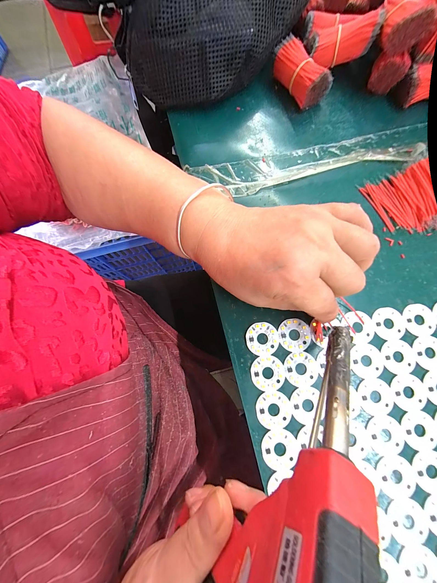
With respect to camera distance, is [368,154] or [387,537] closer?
[387,537]

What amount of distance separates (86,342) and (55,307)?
3.3 cm

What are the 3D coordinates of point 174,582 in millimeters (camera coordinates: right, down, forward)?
(-23, 151, 105)

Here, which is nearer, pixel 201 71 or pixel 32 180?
pixel 32 180

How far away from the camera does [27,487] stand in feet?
0.358

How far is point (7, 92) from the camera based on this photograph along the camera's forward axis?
6.45 inches

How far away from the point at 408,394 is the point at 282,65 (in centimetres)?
37.7

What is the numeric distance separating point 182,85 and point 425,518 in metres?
0.476

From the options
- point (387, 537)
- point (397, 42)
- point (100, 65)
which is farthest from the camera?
point (100, 65)

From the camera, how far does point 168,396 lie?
252 mm

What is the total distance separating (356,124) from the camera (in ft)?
0.823

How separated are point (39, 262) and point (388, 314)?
30.8 centimetres

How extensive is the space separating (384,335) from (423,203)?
150 mm

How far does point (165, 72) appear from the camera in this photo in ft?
0.750

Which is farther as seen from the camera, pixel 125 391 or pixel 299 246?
pixel 125 391

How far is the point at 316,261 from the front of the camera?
0.415 feet

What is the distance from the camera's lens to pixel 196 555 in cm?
10.6

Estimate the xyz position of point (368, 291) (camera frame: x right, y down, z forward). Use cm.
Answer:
(15.1, 0.0, 20.3)

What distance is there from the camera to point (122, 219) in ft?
0.633

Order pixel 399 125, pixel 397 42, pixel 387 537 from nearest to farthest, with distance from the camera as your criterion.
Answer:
pixel 387 537 < pixel 397 42 < pixel 399 125

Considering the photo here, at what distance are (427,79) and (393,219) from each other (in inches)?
6.81

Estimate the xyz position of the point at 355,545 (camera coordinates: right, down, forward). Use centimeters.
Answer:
(5.1, 9.4, 7.5)

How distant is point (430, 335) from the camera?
0.633 feet
